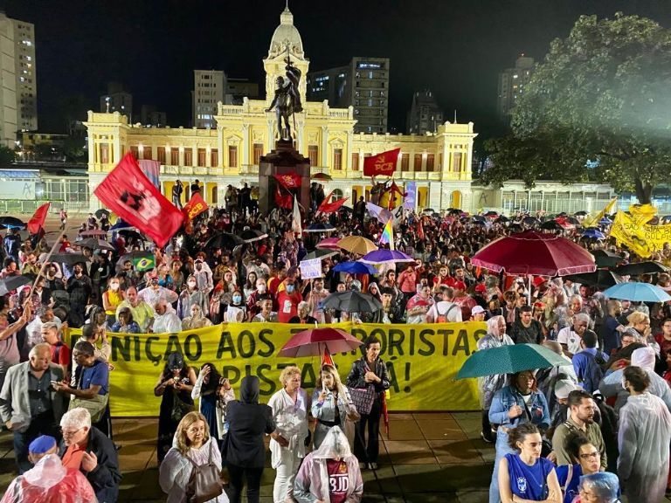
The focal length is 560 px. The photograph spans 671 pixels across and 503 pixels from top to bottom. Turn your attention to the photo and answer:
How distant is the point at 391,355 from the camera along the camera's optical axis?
7.03 m

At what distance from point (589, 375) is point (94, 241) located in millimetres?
10797

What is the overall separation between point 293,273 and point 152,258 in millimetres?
2826

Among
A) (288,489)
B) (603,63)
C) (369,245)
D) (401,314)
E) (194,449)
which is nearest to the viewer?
(194,449)

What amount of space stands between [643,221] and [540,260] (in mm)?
11615

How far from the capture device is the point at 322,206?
20484 mm

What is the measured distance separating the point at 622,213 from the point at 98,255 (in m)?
13.9

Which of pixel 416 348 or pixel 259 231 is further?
pixel 259 231

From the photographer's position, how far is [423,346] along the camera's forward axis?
706 centimetres

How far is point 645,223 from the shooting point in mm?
15680

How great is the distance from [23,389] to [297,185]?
18552 millimetres

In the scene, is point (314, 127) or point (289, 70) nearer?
point (289, 70)

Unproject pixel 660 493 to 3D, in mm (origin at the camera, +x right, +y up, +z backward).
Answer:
(2611, -1945, -4527)

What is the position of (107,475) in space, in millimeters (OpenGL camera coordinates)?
(-1537, -1507, -3795)

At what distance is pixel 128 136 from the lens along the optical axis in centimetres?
6781

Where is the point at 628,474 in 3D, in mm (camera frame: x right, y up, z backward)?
(2334, -1777, -4492)

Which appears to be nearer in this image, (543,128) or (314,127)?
(543,128)

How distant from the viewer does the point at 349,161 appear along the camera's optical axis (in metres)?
67.8

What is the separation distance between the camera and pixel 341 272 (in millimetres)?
10938

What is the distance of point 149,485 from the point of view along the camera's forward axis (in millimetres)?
5207

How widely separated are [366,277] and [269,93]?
6155 cm

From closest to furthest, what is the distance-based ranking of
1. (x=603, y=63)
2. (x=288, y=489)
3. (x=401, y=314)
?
(x=288, y=489) < (x=401, y=314) < (x=603, y=63)

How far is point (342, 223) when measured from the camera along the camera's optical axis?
23406mm
